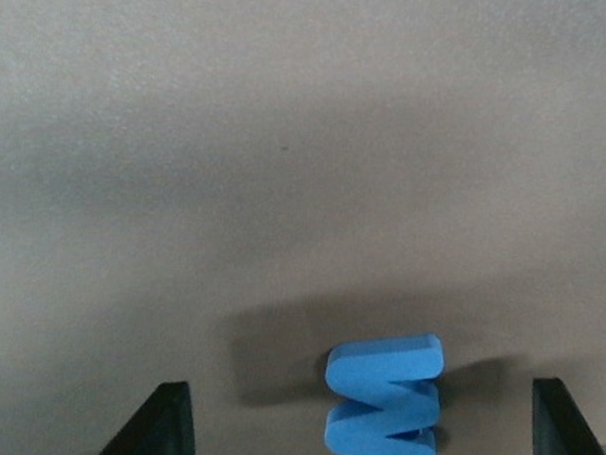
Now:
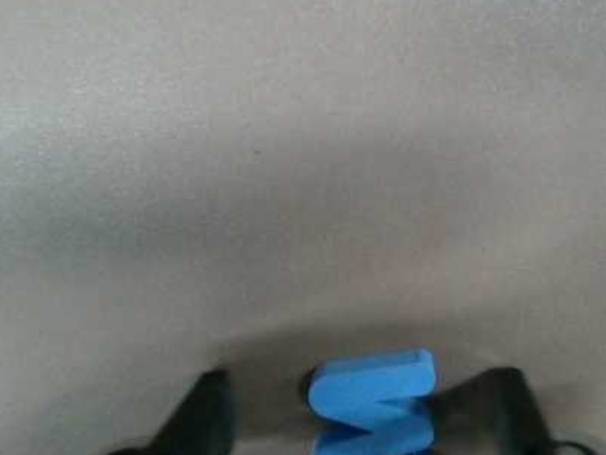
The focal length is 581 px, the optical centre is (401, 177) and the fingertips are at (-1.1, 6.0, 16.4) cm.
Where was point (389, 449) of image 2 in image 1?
[398, 425]
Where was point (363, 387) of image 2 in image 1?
[375, 369]
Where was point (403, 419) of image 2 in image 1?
[412, 399]
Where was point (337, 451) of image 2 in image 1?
[349, 425]
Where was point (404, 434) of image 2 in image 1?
[412, 412]
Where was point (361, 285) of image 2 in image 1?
[364, 255]
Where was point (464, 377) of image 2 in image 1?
[470, 360]
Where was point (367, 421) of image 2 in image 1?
[378, 399]
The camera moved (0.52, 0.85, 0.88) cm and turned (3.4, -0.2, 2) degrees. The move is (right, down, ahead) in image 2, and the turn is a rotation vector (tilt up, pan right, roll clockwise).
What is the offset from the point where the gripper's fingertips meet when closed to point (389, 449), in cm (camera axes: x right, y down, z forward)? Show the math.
In image 1: (398, 425)
Lens distortion: small
Corrected for the turn = (398, 425) rotated by (-3.4, 0.2, -2) degrees = (409, 467)
Shift in x = 409 − 389 = 20 px
Pixels from centre = 409 − 401 = 8 px
Depth = (focal length × move right − pixels from centre × move ahead) ÷ shift = (581 × 0.52 − 8 × 0.88) ÷ 20 = (302.12 − 7.04) ÷ 20 = 295.08 ÷ 20 = 14.8 cm
Right of the camera = (x − centre x) × depth ÷ focal length = (389 − 401) × 14.8 ÷ 581 = -0.3 cm
Down from the camera = (y − centre y) × depth ÷ focal length = (449 − 177) × 14.8 ÷ 581 = 6.9 cm
Offset = (right, down, depth) − fingertips = (-0.3, 6.9, 14.8) − (-1.1, 6.0, 16.4) = (0.8, 0.9, -1.6) cm
Between the fingers? yes
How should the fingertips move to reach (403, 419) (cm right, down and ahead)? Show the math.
In image 1: (412, 399)
Lens distortion: small, but the shift is too small to rely on once the turn is undone
Depth by eye ≈ 14.4 cm
Right of the camera = (x − centre x) × depth ÷ focal length = (403 − 401) × 14.4 ÷ 581 = 0.0 cm
Down from the camera = (y − centre y) × depth ÷ focal length = (419 − 177) × 14.4 ÷ 581 = 6.0 cm
Offset = (right, down, depth) − fingertips = (0.0, 6.0, 14.4) − (-1.1, 6.0, 16.4) = (1.1, 0.0, -2.0) cm
Between the fingers? yes
